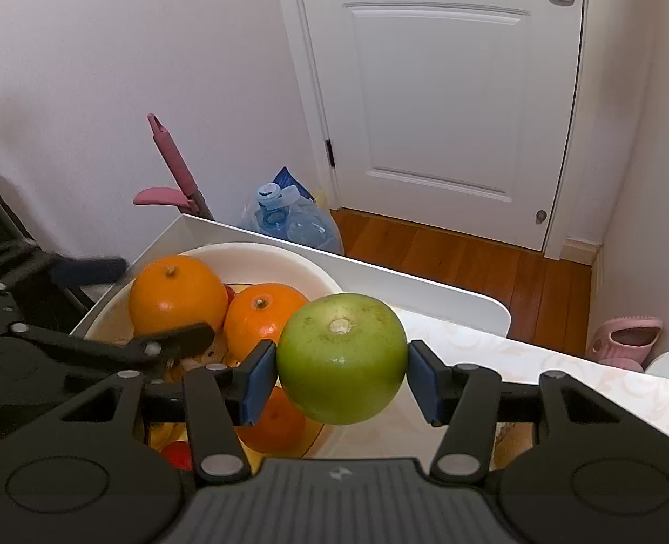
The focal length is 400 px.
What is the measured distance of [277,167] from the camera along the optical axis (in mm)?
1228

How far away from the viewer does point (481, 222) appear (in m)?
1.286

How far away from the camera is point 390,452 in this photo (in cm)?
21.3

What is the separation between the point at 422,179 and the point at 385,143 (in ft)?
0.562

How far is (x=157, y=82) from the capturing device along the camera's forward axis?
0.737 m

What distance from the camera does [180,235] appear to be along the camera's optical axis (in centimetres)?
32.7

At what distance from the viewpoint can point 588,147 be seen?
2.942 ft

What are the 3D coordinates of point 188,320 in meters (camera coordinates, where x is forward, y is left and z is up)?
(0.215, 0.082, -0.027)

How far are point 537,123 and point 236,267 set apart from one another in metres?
0.971

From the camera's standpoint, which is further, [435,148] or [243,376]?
[435,148]

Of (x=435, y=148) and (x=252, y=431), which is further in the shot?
(x=435, y=148)

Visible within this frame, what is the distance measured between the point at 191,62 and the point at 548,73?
870mm

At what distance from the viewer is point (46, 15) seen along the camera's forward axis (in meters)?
0.453

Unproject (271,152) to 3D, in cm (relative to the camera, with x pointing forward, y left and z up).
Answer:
(117.7, 19.2, 36.2)

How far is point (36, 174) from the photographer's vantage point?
558 mm

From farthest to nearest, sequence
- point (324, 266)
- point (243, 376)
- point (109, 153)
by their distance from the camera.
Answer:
point (109, 153) → point (324, 266) → point (243, 376)

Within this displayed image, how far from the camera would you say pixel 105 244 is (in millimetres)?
746

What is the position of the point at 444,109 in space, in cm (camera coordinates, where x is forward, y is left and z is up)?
(104.6, -31.2, 45.6)

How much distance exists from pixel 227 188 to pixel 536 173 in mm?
883

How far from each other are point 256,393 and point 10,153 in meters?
0.695

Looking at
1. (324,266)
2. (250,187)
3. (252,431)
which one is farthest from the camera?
(250,187)

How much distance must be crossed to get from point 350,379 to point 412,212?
4.378ft

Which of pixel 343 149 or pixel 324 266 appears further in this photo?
pixel 343 149
